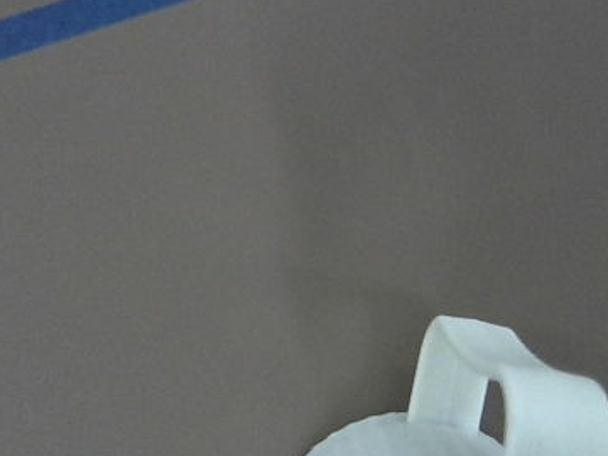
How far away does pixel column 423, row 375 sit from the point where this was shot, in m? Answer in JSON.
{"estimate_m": 0.203}
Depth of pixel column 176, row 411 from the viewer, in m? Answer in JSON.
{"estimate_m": 0.210}
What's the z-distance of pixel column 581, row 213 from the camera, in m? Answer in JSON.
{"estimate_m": 0.212}
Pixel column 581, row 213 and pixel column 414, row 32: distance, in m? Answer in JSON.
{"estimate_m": 0.066}
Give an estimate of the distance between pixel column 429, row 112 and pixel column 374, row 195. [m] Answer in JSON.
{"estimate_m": 0.026}
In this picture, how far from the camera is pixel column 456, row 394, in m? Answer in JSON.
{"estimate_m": 0.201}
